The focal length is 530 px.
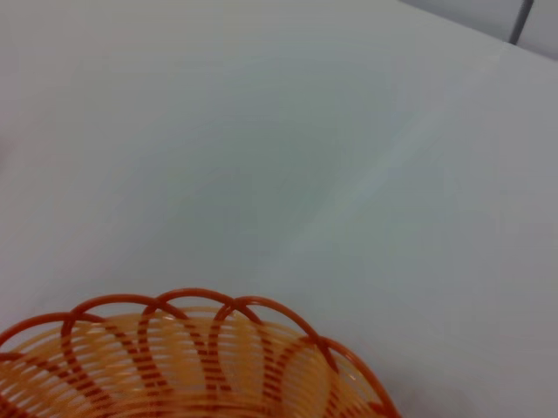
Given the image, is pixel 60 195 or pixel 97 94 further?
pixel 97 94

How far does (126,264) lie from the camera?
28.0cm

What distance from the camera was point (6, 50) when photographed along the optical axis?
0.40 meters

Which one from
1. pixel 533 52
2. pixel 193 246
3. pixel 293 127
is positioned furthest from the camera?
pixel 533 52

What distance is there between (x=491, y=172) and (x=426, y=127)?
48mm

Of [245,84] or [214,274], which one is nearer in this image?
[214,274]

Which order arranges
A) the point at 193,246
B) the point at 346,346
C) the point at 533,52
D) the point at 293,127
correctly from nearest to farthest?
the point at 346,346 < the point at 193,246 < the point at 293,127 < the point at 533,52

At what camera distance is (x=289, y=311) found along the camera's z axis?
0.850 feet

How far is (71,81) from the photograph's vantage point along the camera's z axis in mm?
369

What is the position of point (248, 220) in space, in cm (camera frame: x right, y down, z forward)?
(-2.0, 0.6, 29.3)

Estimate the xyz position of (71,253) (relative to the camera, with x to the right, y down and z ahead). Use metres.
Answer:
(-0.115, 0.023, 0.286)

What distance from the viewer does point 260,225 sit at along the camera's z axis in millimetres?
291

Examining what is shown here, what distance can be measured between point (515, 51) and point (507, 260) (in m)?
0.17

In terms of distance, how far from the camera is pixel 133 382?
8.79 inches

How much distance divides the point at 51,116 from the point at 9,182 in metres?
0.06

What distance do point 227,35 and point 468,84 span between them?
0.17 metres

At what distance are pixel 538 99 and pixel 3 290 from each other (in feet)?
1.08

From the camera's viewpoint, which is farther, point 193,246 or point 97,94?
point 97,94

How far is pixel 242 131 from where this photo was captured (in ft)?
1.09

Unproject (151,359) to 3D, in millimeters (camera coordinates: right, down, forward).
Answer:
(-57, 63, 226)

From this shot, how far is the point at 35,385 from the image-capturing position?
213 millimetres

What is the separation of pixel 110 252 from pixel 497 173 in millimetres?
220

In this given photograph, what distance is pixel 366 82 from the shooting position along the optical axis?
35.4 cm
